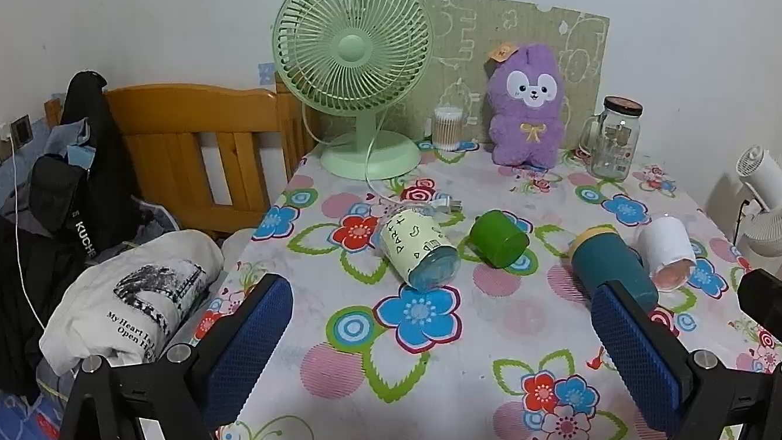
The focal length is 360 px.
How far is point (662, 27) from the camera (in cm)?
60.8
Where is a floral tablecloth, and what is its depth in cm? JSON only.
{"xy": [436, 356], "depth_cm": 28.7}
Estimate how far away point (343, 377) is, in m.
0.26
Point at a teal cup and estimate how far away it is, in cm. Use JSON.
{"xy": [611, 262], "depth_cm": 33.0}
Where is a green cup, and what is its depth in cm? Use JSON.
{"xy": [496, 237], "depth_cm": 38.2}
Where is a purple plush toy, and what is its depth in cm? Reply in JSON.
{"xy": [530, 109], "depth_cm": 59.2}
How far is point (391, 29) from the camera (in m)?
0.43
